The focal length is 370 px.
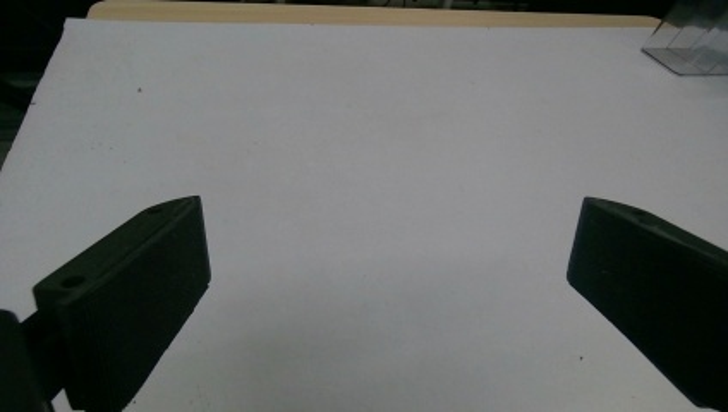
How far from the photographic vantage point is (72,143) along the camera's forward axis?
0.220 metres

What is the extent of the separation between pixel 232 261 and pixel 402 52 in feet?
0.859

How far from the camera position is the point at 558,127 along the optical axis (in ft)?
0.993

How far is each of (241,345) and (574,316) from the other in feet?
0.531

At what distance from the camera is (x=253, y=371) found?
0.498ft

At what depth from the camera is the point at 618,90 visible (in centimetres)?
36.2

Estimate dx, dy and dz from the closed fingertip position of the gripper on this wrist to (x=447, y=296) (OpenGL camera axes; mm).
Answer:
(32, -43, -75)

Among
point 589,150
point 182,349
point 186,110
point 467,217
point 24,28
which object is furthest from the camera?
point 24,28

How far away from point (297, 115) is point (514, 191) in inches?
6.19

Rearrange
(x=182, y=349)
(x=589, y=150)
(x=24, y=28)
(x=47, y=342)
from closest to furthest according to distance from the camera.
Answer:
(x=47, y=342), (x=182, y=349), (x=589, y=150), (x=24, y=28)

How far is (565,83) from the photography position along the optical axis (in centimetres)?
35.5

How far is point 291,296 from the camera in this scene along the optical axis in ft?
0.576

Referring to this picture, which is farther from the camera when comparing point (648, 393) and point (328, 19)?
point (328, 19)

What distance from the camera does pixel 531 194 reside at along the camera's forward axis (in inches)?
9.60

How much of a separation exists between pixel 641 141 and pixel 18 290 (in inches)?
16.40

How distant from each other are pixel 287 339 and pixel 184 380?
0.042 meters

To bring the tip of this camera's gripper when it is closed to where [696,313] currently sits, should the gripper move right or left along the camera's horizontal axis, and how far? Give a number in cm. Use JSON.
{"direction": "right", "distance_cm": 4.9}

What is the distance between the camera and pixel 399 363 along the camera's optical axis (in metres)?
0.162

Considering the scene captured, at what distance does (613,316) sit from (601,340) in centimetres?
12.3

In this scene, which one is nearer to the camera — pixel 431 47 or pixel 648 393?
pixel 648 393

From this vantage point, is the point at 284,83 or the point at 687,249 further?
the point at 284,83

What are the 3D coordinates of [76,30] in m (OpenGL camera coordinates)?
(-0.234, 0.144, -0.301)

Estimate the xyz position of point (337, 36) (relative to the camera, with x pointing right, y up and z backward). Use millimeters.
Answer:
(-26, 162, -354)

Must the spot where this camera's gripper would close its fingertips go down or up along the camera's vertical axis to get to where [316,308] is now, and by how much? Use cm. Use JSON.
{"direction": "down", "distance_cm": 4.5}

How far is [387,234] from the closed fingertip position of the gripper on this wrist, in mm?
97

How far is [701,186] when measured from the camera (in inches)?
10.88

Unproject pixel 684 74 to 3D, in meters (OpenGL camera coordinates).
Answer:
(0.351, 0.145, -0.405)
